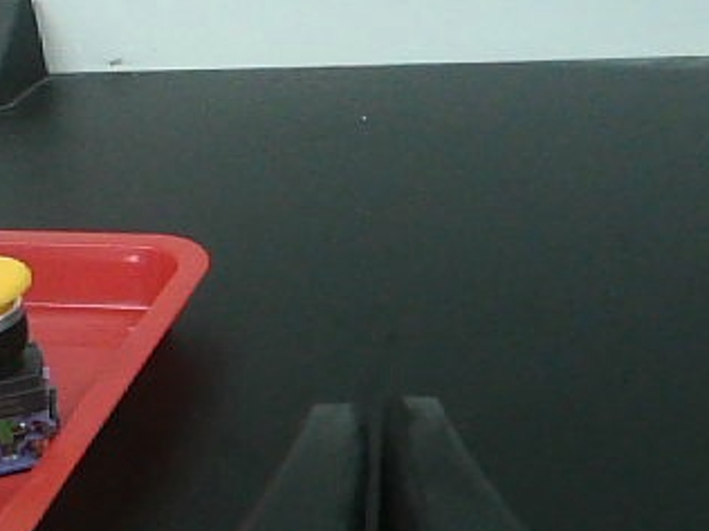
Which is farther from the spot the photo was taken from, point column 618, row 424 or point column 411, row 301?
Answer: point column 411, row 301
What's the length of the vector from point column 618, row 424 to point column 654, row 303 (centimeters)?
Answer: 9.7 centimeters
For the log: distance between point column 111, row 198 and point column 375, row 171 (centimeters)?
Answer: 16.1 centimeters
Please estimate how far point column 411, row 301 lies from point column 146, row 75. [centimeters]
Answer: 44.8 centimeters
